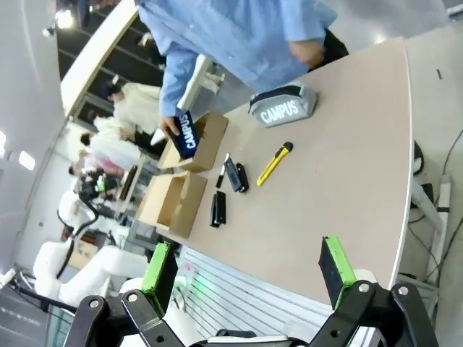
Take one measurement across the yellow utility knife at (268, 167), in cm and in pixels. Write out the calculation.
Physical span ≈ 14.5 cm
Edge pixels: (257, 182), (291, 142)
Span in the image = √((291 − 257)² + (182 − 142)²) = 52 px
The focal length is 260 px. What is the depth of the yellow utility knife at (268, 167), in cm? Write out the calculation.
Distance from the camera = focal length × physical span / span in the image = 260 × 14.5 / 52 = 72.5 cm
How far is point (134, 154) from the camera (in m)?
4.404
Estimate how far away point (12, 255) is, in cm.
414.7
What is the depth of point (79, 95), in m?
5.178
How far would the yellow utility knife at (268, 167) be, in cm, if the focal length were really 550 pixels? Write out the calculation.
Distance from the camera = focal length × physical span / span in the image = 550 × 14.5 / 52 = 153.4 cm
